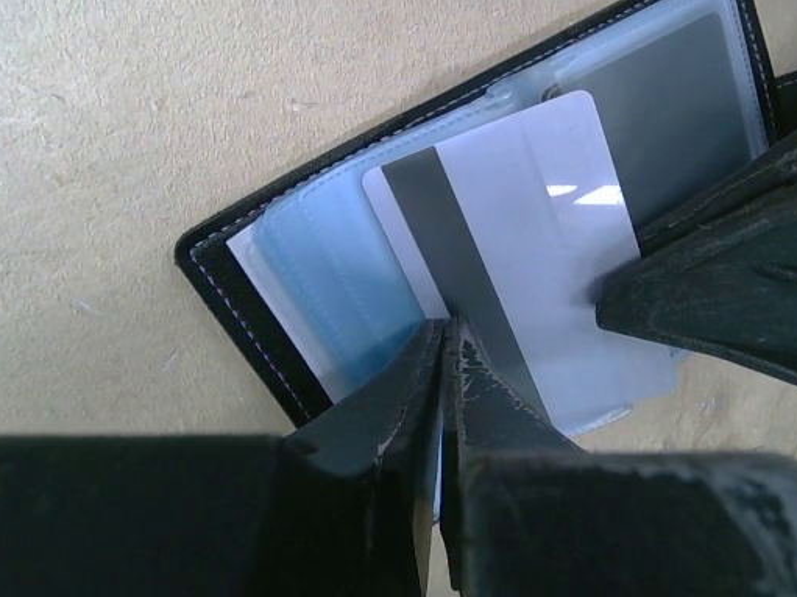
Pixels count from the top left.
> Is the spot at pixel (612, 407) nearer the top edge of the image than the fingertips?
no
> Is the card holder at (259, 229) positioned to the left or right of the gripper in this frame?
left
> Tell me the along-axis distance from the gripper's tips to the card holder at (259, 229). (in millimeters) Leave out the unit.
6
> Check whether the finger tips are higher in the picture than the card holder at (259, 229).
no
